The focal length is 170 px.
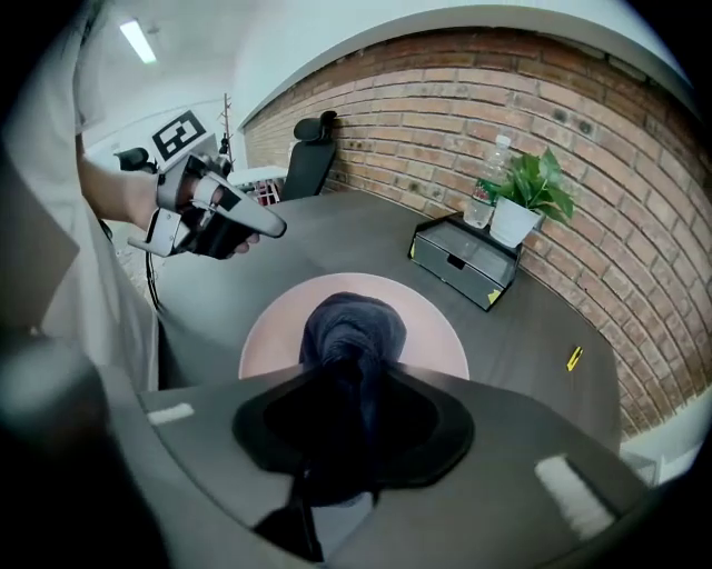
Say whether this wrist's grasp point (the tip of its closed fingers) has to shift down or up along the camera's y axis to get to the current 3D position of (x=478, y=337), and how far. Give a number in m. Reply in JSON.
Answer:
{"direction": "down", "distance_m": 0.042}

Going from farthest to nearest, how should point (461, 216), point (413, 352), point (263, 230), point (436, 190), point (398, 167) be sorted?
point (398, 167), point (436, 190), point (461, 216), point (413, 352), point (263, 230)

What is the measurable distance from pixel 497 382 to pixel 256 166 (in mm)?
3171

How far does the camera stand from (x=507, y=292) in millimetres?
302

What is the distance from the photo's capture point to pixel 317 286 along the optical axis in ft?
0.804

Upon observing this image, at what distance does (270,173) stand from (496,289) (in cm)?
152.6

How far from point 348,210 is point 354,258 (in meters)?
0.280

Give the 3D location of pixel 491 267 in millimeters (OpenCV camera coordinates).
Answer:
(249, -19, 260)

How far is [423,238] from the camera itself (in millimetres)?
316

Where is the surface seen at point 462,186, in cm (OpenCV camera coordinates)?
(33.6, -29.1, 44.1)

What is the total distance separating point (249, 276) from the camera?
0.942 feet

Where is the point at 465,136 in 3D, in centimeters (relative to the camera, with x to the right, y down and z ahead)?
(32.8, -42.6, 35.8)

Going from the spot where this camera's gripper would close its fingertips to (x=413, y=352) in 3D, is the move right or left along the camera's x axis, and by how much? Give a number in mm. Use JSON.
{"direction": "right", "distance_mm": 78}

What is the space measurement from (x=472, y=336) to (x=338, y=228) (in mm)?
393

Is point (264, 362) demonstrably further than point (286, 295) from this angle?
No

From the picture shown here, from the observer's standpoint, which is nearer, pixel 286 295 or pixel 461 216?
pixel 286 295

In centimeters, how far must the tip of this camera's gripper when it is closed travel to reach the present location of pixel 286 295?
15.0

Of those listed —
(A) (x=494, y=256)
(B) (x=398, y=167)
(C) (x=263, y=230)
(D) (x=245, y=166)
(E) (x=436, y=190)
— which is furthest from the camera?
(D) (x=245, y=166)

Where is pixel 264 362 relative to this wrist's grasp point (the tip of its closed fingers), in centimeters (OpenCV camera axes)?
(-10.3, 4.9, 6.6)

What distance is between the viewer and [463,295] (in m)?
0.290

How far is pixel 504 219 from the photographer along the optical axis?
0.290 metres

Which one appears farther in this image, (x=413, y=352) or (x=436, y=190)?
(x=436, y=190)

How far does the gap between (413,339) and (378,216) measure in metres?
0.438

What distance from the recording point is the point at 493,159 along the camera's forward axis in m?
0.266

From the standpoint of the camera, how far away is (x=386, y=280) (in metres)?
0.260

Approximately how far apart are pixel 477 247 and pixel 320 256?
1.117 feet

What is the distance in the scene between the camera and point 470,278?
0.873 feet
